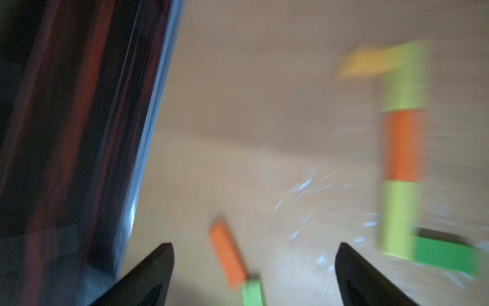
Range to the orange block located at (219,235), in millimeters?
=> 272
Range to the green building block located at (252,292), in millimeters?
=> 254
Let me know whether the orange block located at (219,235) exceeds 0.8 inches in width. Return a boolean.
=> True
